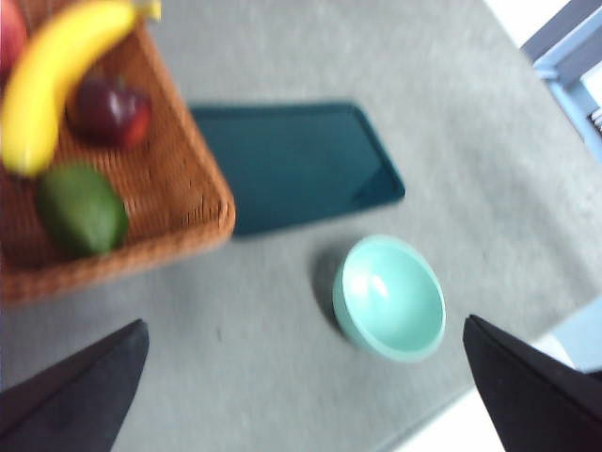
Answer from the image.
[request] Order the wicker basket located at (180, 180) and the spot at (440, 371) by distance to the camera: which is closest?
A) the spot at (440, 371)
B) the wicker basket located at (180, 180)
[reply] B
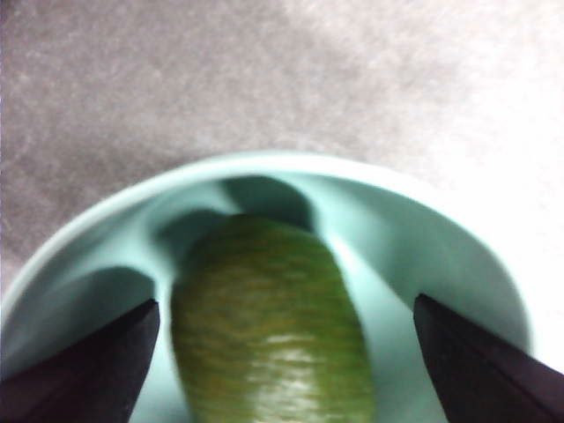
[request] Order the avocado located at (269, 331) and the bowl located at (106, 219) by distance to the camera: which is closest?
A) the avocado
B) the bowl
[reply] A
